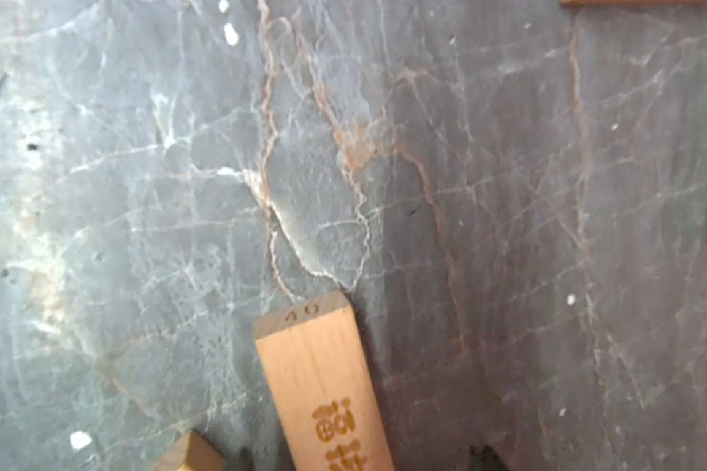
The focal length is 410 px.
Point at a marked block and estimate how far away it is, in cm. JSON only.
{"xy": [305, 339], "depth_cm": 10.4}
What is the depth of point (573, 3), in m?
0.119
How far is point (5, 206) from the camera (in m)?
0.093
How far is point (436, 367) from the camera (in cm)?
12.9
